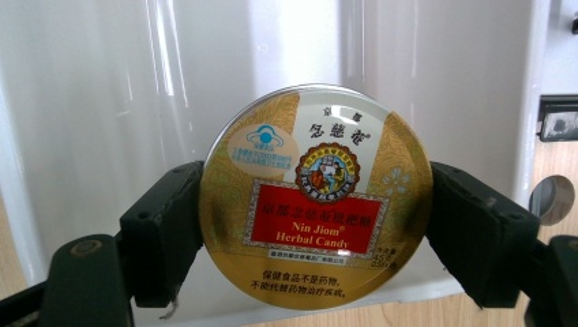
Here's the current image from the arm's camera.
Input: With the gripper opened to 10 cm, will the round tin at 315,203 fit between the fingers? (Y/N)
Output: Y
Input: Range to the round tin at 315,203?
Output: roughly 7.4 cm
